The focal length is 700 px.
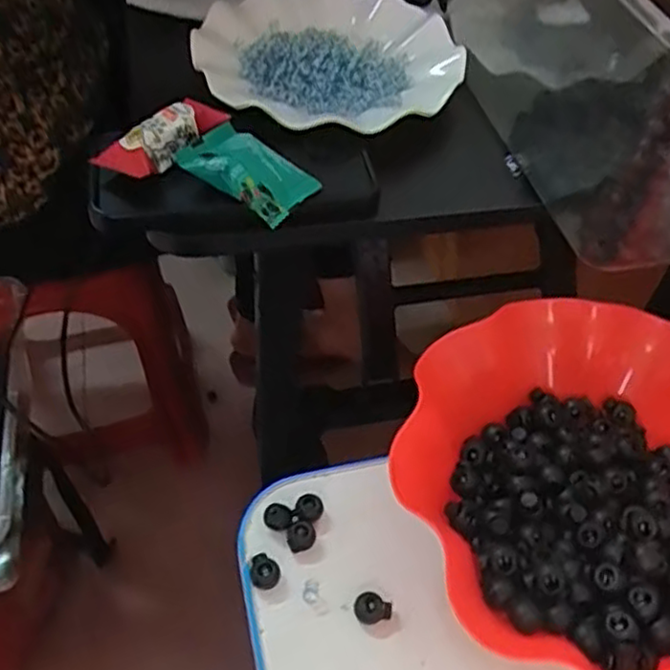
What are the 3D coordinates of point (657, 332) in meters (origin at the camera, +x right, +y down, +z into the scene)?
(0.194, -0.001, 0.420)

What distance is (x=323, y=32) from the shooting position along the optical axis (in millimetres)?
512

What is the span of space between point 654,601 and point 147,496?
86.6 cm

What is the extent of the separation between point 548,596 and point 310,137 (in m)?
0.290

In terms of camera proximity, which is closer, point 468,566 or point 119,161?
point 468,566

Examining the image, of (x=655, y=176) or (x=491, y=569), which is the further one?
(x=655, y=176)

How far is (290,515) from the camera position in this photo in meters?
0.386

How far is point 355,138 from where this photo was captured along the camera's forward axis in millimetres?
436

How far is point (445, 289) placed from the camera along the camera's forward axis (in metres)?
0.596

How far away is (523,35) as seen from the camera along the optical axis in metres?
0.516

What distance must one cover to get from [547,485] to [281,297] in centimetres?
74.1

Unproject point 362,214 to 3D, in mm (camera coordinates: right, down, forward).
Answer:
(16, -72, 418)

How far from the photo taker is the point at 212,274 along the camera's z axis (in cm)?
122.0

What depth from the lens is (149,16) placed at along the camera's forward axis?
0.556 meters

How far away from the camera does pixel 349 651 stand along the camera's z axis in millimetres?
353

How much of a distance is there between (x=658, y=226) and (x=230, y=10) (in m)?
0.331

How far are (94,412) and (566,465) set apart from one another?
0.984 metres

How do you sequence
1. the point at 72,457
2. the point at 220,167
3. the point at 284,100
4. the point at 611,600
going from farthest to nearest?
the point at 72,457, the point at 284,100, the point at 220,167, the point at 611,600

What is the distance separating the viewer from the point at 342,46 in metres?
0.496

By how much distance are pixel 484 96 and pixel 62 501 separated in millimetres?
852

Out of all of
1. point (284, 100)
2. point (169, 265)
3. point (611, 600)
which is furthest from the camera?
point (169, 265)

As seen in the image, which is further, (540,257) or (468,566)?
(540,257)

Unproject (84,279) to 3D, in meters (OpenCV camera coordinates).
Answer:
(-0.292, -0.064, 0.816)
